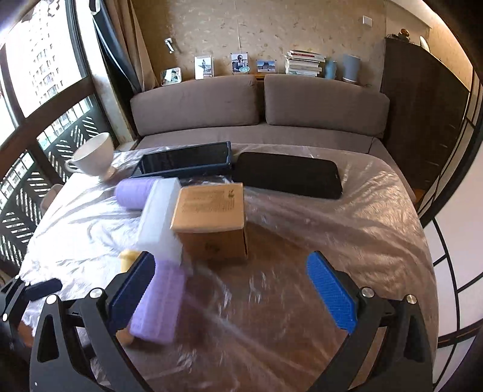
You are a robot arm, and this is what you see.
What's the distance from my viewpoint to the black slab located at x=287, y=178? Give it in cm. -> 22.6
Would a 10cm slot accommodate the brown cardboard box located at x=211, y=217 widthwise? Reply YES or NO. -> YES
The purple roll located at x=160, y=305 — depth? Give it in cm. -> 12.4
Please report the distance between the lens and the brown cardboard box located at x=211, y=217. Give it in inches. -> 5.5
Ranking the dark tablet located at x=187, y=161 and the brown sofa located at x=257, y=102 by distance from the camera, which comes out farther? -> brown sofa
